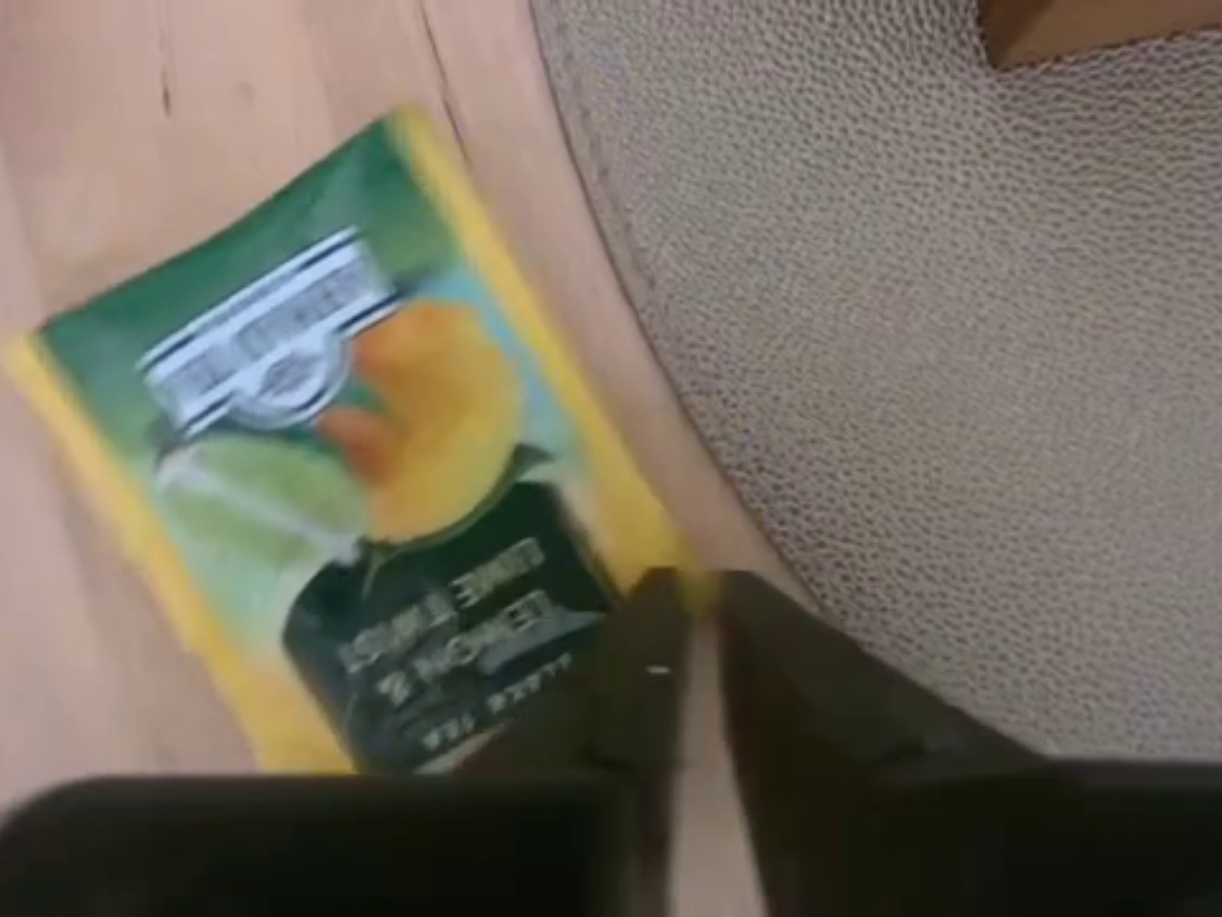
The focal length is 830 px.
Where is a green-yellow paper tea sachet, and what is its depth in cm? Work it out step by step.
Position in the image: (316, 406)
Opposite edges: (159, 595), (564, 349)
Size in the image = √((564 − 159)² + (595 − 349)²) = 474 px
Real size ≈ 6.5 cm
Distance from the camera = focal length × real size / size in the image = 830 × 6.5 / 474 = 11.4 cm
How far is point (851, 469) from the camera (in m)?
0.11
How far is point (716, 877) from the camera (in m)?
0.11
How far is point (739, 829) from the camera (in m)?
0.11
